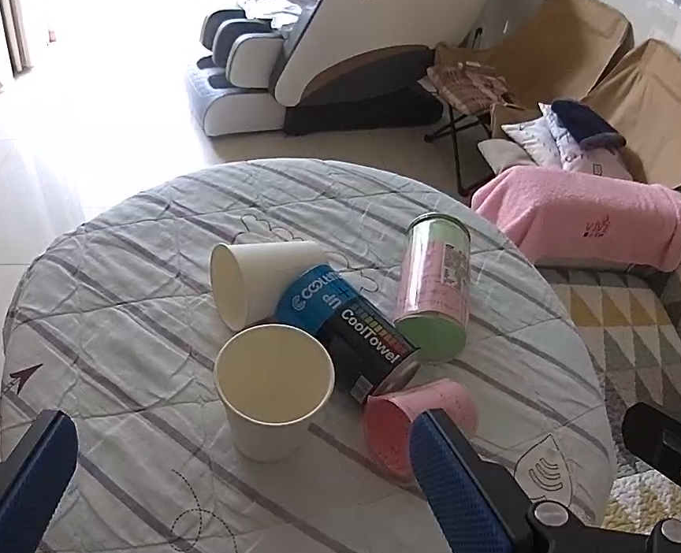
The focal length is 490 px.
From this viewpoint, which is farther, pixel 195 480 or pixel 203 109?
pixel 203 109

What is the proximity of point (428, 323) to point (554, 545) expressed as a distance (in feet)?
1.056

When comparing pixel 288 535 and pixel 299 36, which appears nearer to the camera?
pixel 288 535

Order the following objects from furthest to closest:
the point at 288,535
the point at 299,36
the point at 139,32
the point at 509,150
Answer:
the point at 139,32 > the point at 299,36 > the point at 509,150 > the point at 288,535

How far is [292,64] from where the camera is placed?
1681 mm

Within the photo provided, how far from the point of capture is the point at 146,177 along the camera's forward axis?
1652 millimetres

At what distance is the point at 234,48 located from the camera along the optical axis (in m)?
1.653

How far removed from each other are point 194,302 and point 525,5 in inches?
95.97

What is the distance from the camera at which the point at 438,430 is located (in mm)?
110

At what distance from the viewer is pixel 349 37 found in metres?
1.669

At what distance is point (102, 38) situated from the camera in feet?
8.377

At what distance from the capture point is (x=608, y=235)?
103.4 centimetres

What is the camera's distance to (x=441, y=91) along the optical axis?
181.1 centimetres

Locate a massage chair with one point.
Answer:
(362, 17)

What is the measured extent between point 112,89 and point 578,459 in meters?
2.424

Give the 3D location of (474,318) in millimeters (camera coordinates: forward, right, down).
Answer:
(470, 135, 41)

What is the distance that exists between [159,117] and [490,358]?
1.939 m

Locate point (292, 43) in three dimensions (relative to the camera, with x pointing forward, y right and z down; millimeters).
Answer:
(1626, -143, -848)
